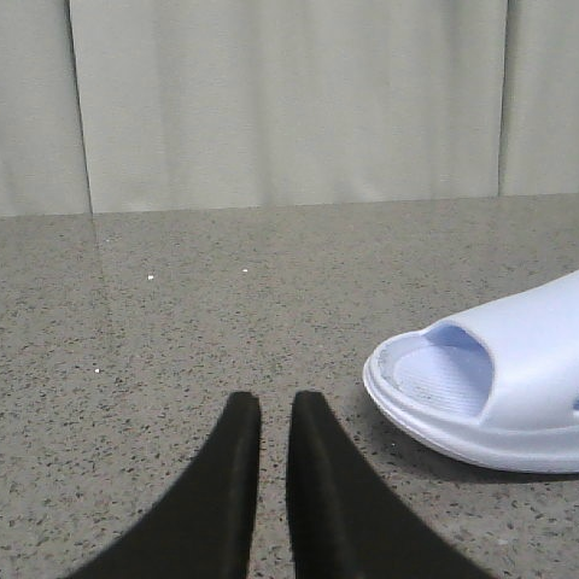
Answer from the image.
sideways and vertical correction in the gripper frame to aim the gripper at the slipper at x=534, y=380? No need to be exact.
right: 0.10 m, then down: 0.05 m
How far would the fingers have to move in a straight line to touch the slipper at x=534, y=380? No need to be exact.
0.16 m
